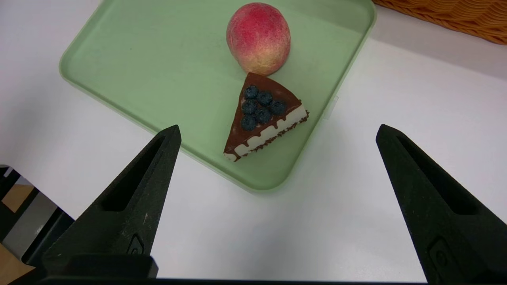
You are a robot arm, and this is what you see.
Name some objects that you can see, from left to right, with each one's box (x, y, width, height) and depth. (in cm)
green tray: [60, 0, 316, 191], 35.1 cm
chocolate cake slice: [224, 73, 85, 89], 24.8 cm
red peach: [227, 3, 64, 73], 25.5 cm

